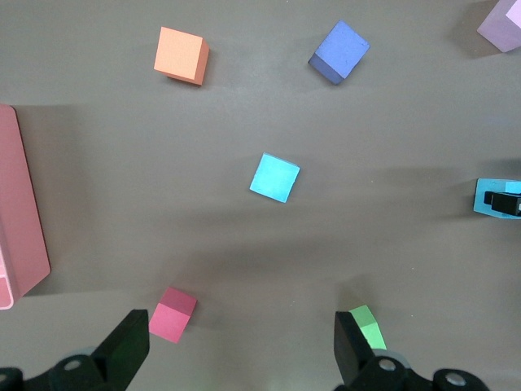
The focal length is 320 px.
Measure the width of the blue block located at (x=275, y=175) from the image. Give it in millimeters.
Approximately 59 millimeters.
